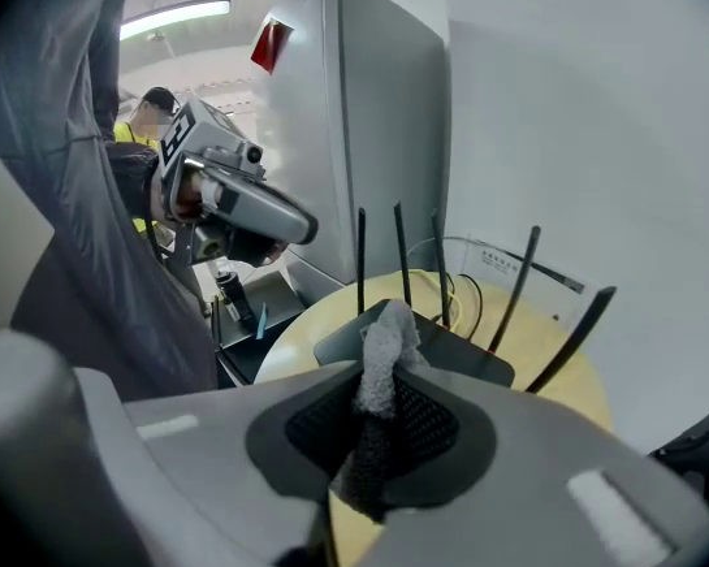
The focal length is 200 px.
what is the distance from camera to point (541, 293) minus the distance to the router at (468, 355)
Tell me briefly. It may not be in the frame, in which case answer "null".
Looks like 3.1 inches.

Find the grey cloth and give the pixel. It may not be in the frame, in which case answer "null".
(383, 346)

